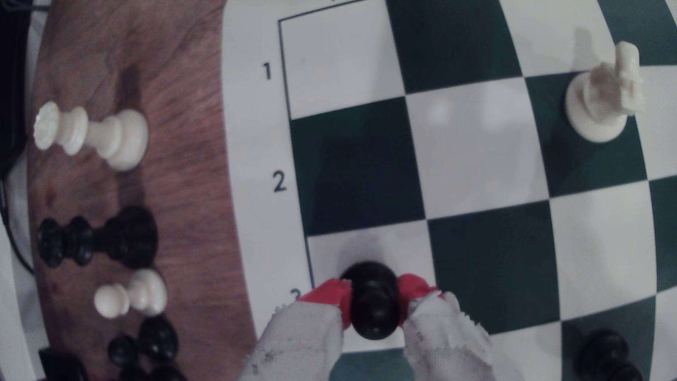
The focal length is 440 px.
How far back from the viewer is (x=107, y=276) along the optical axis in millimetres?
152

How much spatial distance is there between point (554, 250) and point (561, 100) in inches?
1.77

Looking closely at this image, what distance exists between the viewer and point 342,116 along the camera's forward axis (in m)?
0.13

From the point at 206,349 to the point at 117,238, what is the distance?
0.169 feet

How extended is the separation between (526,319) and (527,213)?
0.103 feet

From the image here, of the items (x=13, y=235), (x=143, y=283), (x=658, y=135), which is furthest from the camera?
(x=13, y=235)

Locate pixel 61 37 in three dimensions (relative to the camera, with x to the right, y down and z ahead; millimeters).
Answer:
(-165, -91, 168)

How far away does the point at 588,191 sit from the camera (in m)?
0.11

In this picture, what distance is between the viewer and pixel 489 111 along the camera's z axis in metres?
0.12

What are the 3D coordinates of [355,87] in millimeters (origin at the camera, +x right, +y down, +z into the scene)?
(0, -34, 128)

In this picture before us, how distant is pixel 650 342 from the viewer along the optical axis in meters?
0.10

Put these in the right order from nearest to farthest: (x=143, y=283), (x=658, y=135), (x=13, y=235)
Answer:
(x=658, y=135), (x=143, y=283), (x=13, y=235)

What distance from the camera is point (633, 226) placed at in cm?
10.8

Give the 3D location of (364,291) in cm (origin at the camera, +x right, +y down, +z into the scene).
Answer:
(0.2, 2.4, 11.0)

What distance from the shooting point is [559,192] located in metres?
0.11

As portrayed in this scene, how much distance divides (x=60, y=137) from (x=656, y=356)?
214 millimetres

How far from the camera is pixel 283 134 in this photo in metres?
0.13

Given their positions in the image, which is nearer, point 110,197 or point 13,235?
point 110,197

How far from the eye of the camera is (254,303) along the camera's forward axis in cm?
13.5

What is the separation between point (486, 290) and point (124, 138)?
0.13 m

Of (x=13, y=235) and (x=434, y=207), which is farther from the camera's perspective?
(x=13, y=235)
